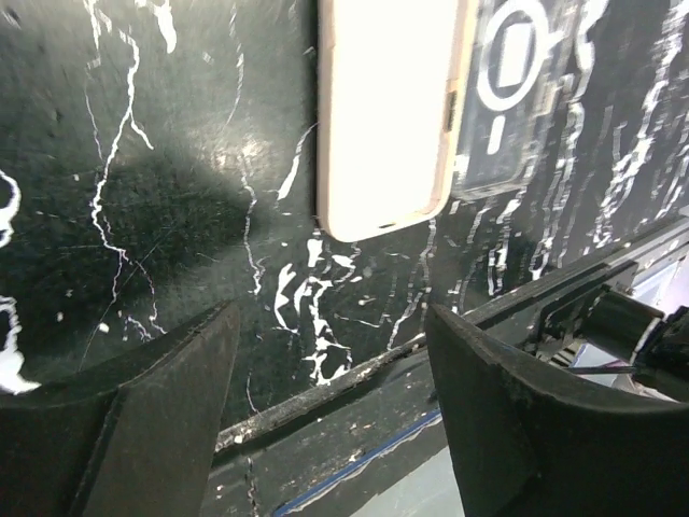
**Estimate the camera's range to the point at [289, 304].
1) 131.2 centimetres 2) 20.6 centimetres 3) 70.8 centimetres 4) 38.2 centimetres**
2

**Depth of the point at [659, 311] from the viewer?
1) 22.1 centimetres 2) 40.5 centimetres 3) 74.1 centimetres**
2

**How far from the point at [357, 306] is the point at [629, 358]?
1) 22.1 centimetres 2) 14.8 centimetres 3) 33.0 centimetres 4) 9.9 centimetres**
3

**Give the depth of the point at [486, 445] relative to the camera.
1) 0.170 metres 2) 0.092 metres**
2

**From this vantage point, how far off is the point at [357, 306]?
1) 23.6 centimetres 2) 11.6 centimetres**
1

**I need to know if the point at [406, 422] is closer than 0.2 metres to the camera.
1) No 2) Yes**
1

